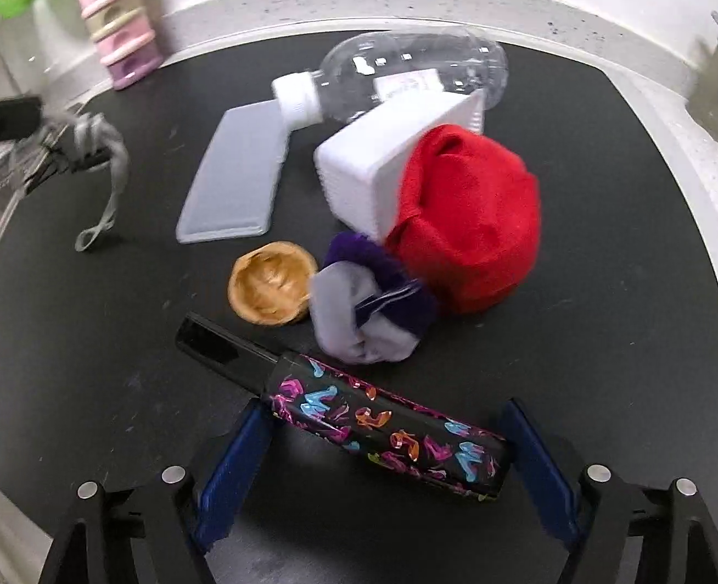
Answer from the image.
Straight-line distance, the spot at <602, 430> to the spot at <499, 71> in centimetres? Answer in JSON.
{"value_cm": 18.7}
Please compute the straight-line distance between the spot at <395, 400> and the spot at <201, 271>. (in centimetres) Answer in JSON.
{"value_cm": 11.0}
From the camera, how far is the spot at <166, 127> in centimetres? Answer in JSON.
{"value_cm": 21.3}
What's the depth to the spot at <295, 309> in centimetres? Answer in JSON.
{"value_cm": 12.2}
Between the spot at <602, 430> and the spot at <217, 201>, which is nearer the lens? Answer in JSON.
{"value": "spot at <602, 430>"}
